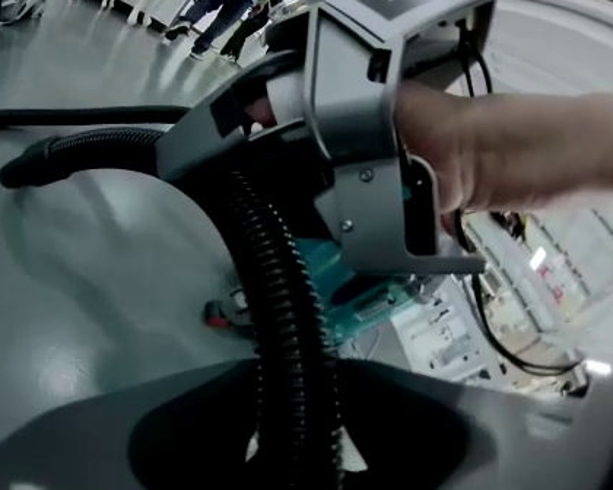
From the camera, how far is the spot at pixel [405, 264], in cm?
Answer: Looks like 10.6 cm.
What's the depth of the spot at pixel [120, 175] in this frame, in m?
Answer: Estimated at 0.404 m.
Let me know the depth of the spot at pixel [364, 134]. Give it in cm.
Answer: I'd estimate 9.0 cm.
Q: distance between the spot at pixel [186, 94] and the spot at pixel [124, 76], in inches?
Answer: About 14.5 in, straight-line.
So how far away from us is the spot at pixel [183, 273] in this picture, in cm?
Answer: About 40.7 cm.
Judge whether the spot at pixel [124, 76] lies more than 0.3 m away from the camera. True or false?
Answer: True
